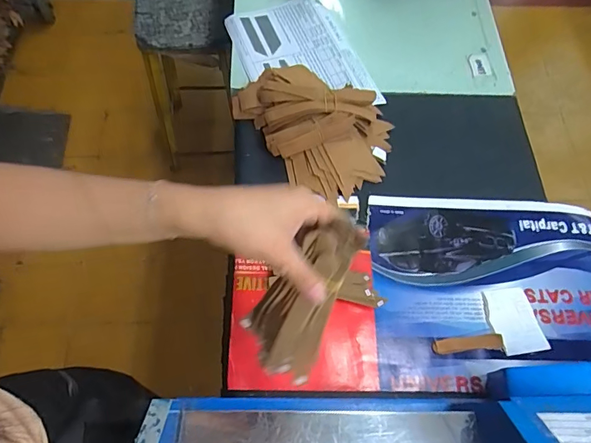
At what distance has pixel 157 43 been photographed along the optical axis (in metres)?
1.068

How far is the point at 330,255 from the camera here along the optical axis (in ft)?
1.095

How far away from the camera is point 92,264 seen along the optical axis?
1375 millimetres

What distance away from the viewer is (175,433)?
46.0 centimetres

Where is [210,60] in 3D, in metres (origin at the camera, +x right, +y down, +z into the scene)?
(-0.220, -0.414, 1.131)

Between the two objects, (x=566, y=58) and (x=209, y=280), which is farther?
(x=566, y=58)

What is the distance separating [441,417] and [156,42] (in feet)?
3.312

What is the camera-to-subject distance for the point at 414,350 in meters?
0.610

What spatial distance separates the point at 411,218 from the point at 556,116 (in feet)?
4.714

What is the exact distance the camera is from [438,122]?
81.3 cm

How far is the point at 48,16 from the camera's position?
1.744m

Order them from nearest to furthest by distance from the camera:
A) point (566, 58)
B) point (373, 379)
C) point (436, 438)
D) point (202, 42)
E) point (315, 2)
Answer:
point (436, 438) < point (373, 379) < point (315, 2) < point (202, 42) < point (566, 58)

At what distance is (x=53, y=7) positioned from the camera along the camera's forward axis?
1754mm

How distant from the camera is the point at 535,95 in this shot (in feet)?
5.891

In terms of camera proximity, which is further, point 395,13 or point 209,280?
point 209,280

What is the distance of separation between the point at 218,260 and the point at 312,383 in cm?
86.8

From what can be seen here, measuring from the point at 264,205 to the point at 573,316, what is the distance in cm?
55.1

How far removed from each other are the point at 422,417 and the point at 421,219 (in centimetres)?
30.2

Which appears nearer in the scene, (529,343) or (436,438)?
(436,438)

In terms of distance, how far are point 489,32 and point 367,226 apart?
508mm

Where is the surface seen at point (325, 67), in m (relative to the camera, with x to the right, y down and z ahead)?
(0.055, -0.283, 0.805)

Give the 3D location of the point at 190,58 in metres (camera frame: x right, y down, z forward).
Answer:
(-0.268, -0.415, 1.115)

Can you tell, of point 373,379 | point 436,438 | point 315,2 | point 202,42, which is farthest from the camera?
point 202,42
